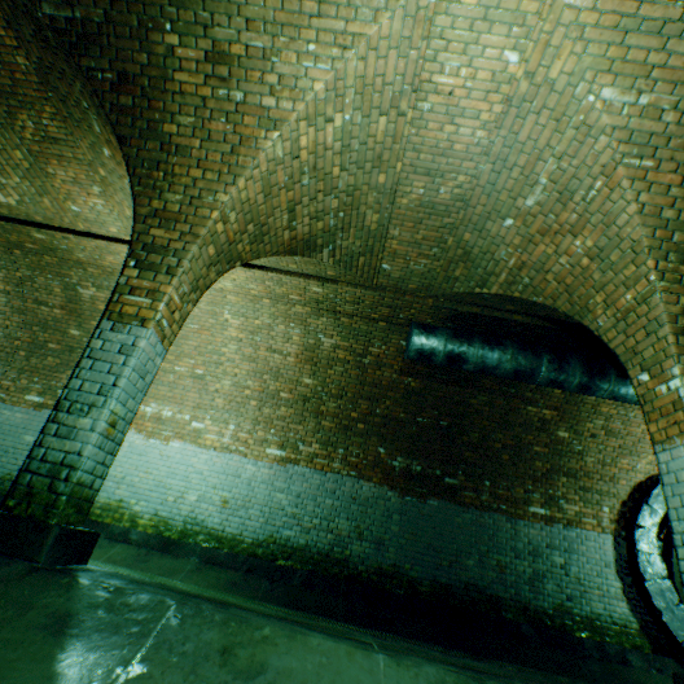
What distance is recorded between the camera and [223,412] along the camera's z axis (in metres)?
8.31

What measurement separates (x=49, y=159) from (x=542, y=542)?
998 centimetres

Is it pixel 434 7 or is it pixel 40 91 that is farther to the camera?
pixel 40 91

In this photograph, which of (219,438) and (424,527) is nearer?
(424,527)

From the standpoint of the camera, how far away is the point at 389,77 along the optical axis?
3.75 meters

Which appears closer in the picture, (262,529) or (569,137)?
(569,137)

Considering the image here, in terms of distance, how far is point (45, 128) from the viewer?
16.9 feet

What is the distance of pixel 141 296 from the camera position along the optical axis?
369 cm

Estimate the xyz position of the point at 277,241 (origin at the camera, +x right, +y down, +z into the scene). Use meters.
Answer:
(-0.79, -1.24, 5.04)

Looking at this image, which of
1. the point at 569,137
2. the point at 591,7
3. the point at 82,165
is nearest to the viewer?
the point at 591,7

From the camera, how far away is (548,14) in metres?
3.17

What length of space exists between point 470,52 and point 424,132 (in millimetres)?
838

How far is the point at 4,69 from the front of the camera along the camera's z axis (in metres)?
4.50

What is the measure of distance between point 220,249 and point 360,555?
19.1 feet

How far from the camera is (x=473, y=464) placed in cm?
810

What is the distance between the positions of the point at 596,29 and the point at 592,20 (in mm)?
76

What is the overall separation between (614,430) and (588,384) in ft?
8.25

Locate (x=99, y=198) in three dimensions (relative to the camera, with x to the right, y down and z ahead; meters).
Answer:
(-3.68, -2.17, 6.13)

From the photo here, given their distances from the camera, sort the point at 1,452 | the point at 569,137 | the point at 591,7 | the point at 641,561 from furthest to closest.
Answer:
the point at 1,452 → the point at 641,561 → the point at 569,137 → the point at 591,7

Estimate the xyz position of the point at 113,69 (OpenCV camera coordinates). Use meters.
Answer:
(-2.17, -2.59, 3.80)

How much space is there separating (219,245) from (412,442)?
5.59m

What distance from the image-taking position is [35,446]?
309 cm

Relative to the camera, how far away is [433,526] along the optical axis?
7630 mm
